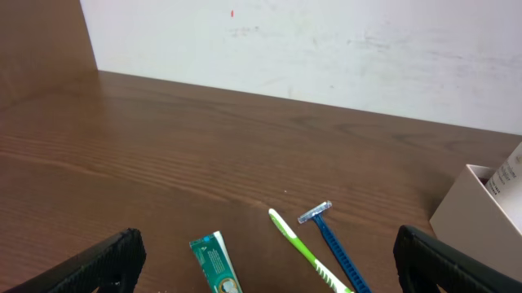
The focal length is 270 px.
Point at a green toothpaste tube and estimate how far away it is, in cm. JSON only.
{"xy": [209, 249], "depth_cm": 26.3}
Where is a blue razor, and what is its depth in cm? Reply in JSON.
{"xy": [312, 215], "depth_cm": 31.7}
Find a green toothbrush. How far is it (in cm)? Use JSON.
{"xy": [332, 281], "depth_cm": 24.5}
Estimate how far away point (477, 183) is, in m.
0.258
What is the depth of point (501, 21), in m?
0.460
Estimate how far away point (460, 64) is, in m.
0.507
